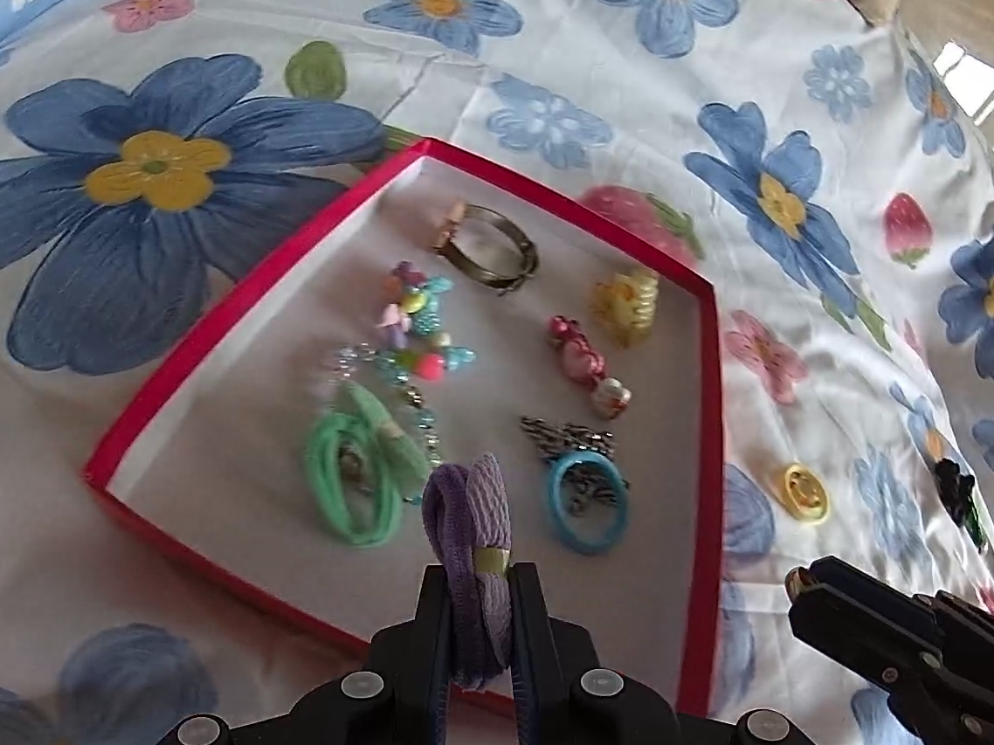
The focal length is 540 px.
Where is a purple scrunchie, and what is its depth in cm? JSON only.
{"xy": [463, 502], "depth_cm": 11.6}
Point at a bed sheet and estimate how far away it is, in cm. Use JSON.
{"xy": [584, 17], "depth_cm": 39.5}
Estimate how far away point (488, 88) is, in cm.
36.4
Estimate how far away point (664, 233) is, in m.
0.37
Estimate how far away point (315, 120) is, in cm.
29.0
